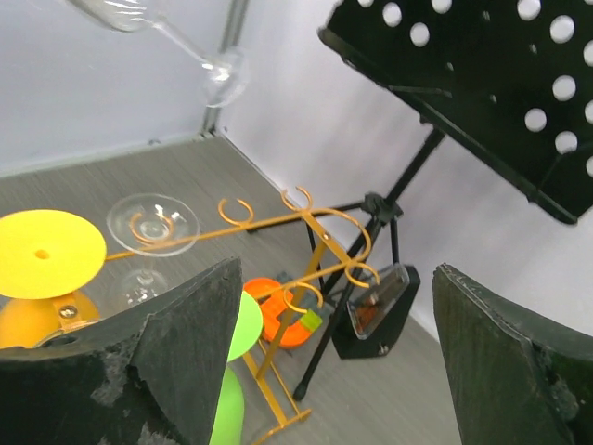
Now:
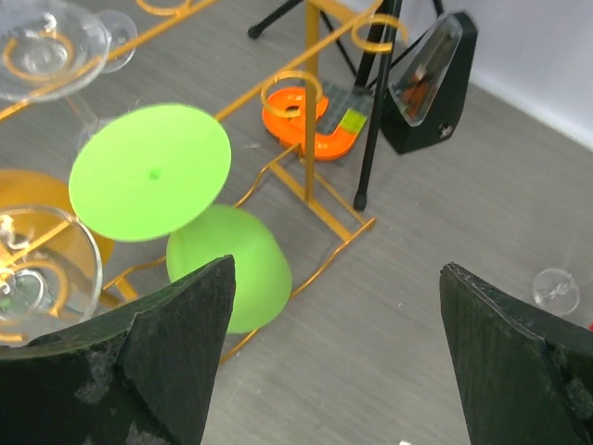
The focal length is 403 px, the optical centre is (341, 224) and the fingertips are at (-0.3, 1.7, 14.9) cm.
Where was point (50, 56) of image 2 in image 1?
[157, 228]
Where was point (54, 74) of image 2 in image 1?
[156, 240]
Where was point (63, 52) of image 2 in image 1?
[166, 228]
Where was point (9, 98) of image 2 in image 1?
[126, 246]
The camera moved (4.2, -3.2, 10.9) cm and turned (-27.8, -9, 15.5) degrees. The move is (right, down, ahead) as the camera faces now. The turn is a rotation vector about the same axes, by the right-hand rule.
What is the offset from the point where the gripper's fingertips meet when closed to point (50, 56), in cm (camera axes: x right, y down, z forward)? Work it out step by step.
In image 1: (157, 228)
Lens distortion: small
Corrected for the turn = (157, 228) rotated by (27.8, 9, -15.5) degrees = (197, 71)
Disparity in x = 197 - 50 = 147 px
Pixels from centre = 197 - 341 = -144 px
Depth = (focal length × move right - pixels from centre × move ahead) / disparity = (403 × 4.2 - (-144) × 10.9) / 147 = (1692.6 - (-1569.6)) / 147 = 3262.2 / 147 = 22.2 cm
Right of the camera ≈ -16.3 cm
Down from the camera ≈ -9.4 cm
Offset = (right, down, depth) - fingertips = (-16.3, -9.4, 22.2) - (-0.3, 1.7, 14.9) = (-16.0, -11.1, 7.3) cm
Between the fingers? no
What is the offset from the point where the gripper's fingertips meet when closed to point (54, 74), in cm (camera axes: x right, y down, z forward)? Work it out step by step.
In image 1: (156, 240)
Lens distortion: small
Corrected for the turn = (156, 240) rotated by (27.8, 9, -15.5) degrees = (202, 83)
Disparity in x = 202 - 54 = 148 px
Pixels from centre = 202 - 341 = -139 px
Depth = (focal length × move right - pixels from centre × move ahead) / disparity = (403 × 4.2 - (-139) × 10.9) / 148 = (1692.6 - (-1515.1)) / 148 = 3207.7 / 148 = 21.7 cm
Right of the camera ≈ -15.7 cm
Down from the camera ≈ -8.2 cm
Offset = (right, down, depth) - fingertips = (-15.7, -8.2, 21.7) - (-0.3, 1.7, 14.9) = (-15.4, -9.9, 6.8) cm
Between the fingers? no
